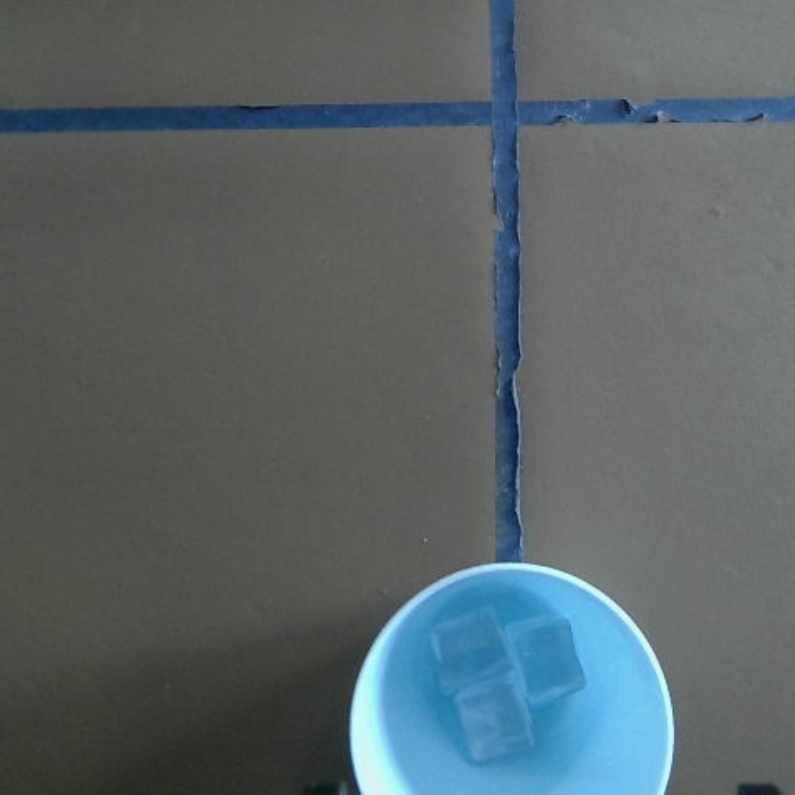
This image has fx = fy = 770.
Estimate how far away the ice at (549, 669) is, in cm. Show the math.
Real size ≈ 2.7 cm
Edge pixels: (535, 618), (558, 697)
Apparent size = √((558 − 535)² + (697 − 618)²) = 82 px
Depth = focal length × real size / apparent size = 770 × 2.7 / 82 = 25.4 cm
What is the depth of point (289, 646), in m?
0.267
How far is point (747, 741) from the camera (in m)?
0.260
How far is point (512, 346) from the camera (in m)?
0.281
